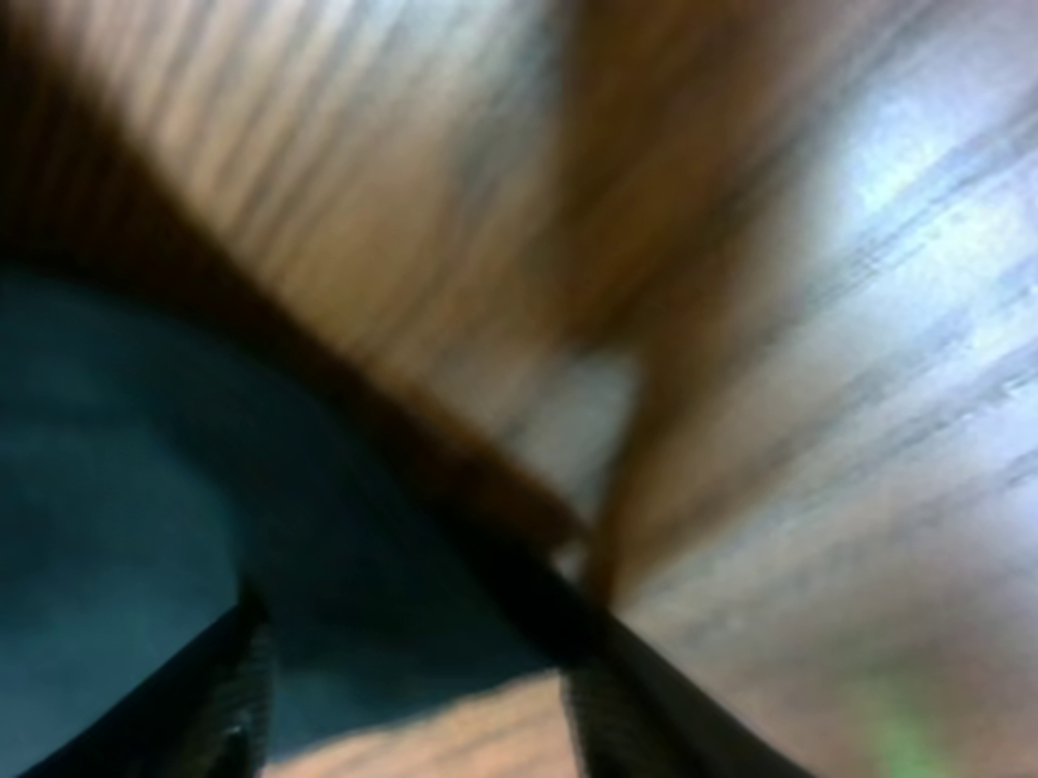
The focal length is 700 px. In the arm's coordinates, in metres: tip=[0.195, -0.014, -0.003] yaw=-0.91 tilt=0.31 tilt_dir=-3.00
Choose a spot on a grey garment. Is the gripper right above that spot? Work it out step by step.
Grey garment: at (27, 461)
Spot straight below the gripper: (416, 643)
Offset right in the picture ≈ -0.047 m
Offset up in the picture ≈ 0.028 m
Picture right, in the arm's axes = (cos(yaw), sin(yaw)) = (cos(-0.91), sin(-0.91)) = (0.614, -0.790)
Picture up, in the arm's axes = (-sin(yaw), cos(yaw)) = (0.790, 0.614)
Move = offset right · picture right + offset up · picture up = -0.047 · (0.614, -0.790) + 0.028 · (0.790, 0.614) = (-0.007, 0.054) m
Target = tip + move = (0.195, -0.014) + (-0.007, 0.054) = (0.188, 0.040) m
Length of the move = √((-0.007)² + 0.054²) = 0.054 m
Lined up (within 0.02 m)? 0.054 ≥ 0.02, so no
